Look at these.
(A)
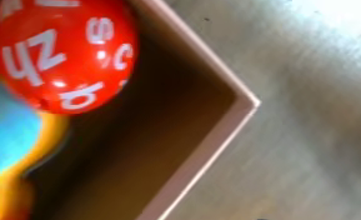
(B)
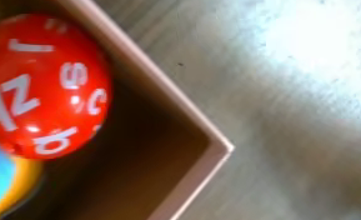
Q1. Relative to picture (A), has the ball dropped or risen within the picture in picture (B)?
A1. dropped

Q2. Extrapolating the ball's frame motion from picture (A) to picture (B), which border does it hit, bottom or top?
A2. bottom

